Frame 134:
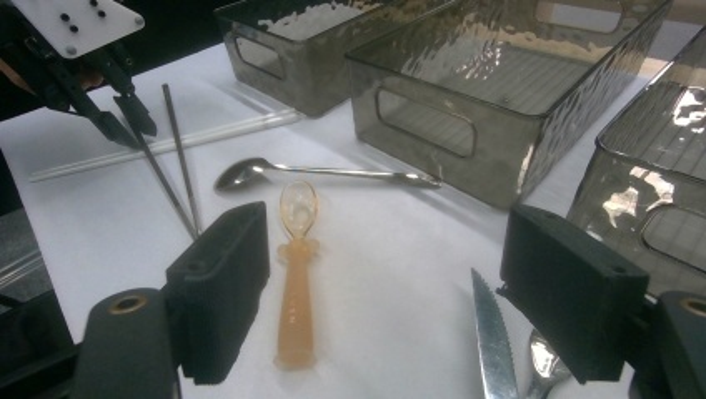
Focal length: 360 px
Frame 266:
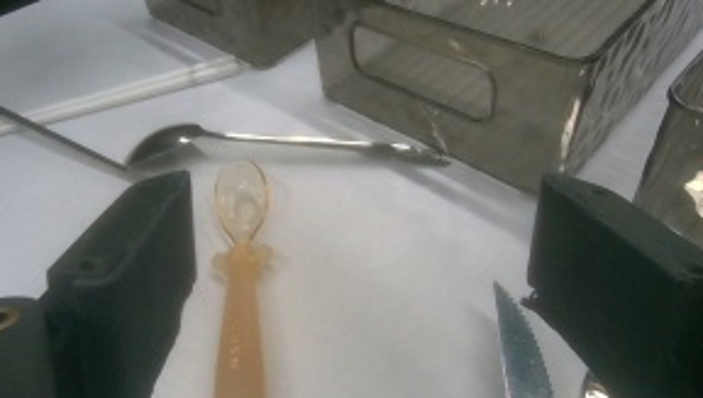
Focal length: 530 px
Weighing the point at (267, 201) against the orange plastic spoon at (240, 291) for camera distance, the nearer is the orange plastic spoon at (240, 291).
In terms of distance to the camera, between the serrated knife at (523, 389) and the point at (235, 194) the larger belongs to the point at (235, 194).
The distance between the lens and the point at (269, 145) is 299 millimetres.
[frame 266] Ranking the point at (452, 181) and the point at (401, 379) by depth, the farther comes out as the point at (452, 181).
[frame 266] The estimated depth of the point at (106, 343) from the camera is 65 millimetres.
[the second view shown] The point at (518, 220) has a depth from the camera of 248 millimetres.
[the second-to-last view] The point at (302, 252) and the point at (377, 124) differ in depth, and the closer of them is the point at (302, 252).
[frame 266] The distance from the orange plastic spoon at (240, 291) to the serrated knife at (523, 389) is 112 millimetres.
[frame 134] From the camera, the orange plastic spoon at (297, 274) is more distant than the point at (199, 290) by 153 millimetres.
